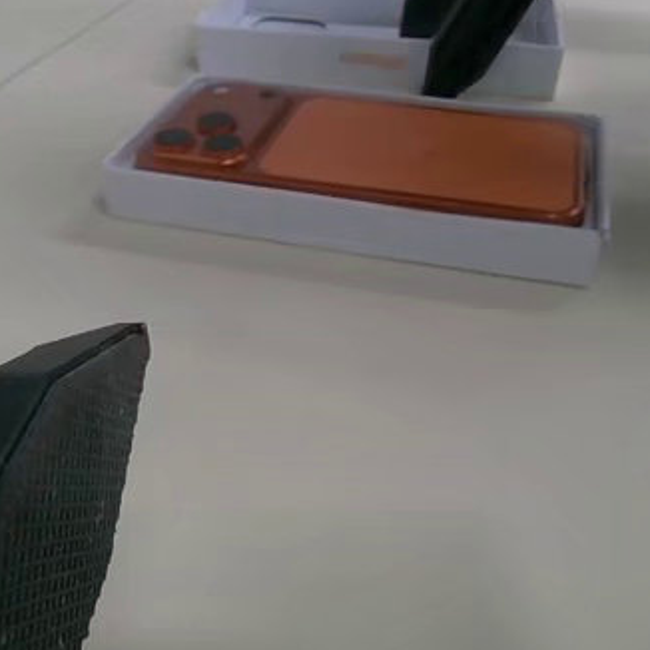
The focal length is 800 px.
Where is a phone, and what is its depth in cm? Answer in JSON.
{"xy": [417, 156], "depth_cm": 27.6}
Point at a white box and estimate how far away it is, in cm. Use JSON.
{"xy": [341, 16], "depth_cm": 42.9}
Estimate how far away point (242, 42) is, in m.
0.376
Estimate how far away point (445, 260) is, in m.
0.256
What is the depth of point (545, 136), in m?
0.290
